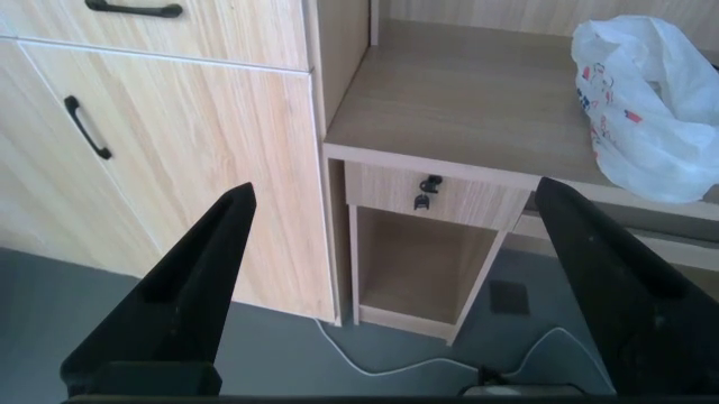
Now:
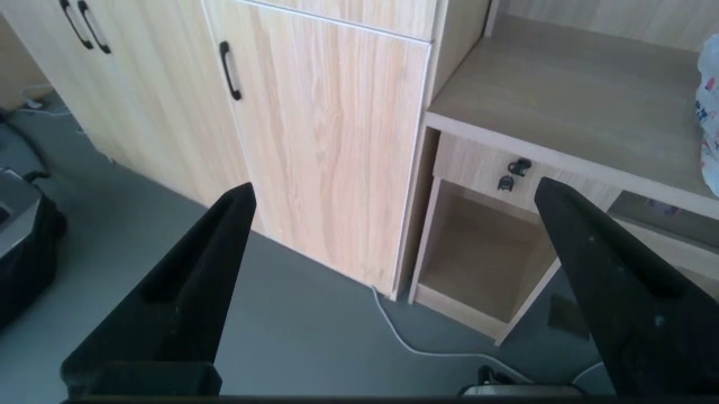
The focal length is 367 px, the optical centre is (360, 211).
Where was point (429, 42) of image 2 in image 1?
[308, 71]
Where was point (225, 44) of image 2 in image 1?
[71, 99]
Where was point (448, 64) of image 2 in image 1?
[337, 86]
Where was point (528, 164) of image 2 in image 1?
[439, 180]
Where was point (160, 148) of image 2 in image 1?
[30, 221]
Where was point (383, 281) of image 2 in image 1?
[323, 310]
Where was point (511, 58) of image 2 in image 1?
[402, 67]
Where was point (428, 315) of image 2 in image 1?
[377, 333]
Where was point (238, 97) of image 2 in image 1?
[107, 155]
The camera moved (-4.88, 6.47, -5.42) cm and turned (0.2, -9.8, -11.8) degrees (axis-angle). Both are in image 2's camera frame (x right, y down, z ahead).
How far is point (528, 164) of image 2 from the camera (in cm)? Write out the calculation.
Same point in image 1: (439, 180)
Lens distortion: small
Corrected for the turn = (439, 180) rotated by (-0.2, 9.8, 11.8) degrees = (512, 204)
Disparity in y = 204 - 164 = 40 px
Pixels from centre = 204 - 211 = -7 px
Depth = (focal length * move down - pixels from centre * move ahead) / disparity = (367 * 6.47 - (-7) * (-5.42)) / 40 = (2374.49 - 37.94) / 40 = 2336.55 / 40 = 58.4 cm
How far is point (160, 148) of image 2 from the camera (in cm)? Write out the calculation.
Same point in image 1: (30, 221)
Lens distortion: small
Corrected for the turn = (30, 221) rotated by (-0.2, 9.8, 11.8) degrees = (133, 167)
Disparity in x = 133 - 160 = -27 px
Pixels from centre = 133 - 360 = -227 px
Depth = (focal length * move right - pixels from centre * move ahead) / disparity = (367 * (-4.88) - (-227) * (-5.42)) / (-27) = (-1790.96 - 1230.34) / (-27) = -3021.3 / (-27) = 111.9 cm
